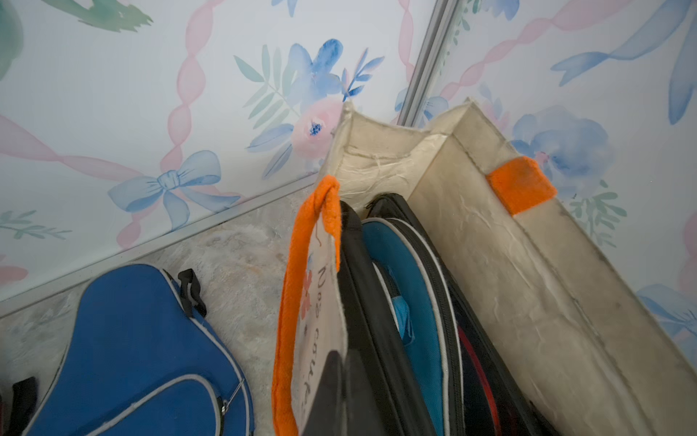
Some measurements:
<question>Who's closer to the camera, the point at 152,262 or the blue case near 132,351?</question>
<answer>the blue case near 132,351</answer>
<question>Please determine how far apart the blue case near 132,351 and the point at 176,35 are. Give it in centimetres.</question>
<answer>about 32.3cm</answer>
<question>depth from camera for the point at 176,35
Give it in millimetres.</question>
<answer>about 257mm</answer>
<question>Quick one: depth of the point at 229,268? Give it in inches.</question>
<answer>about 14.6in</answer>
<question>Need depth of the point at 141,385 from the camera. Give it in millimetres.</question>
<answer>about 251mm</answer>
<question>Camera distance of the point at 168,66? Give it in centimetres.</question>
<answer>about 27.0cm</answer>
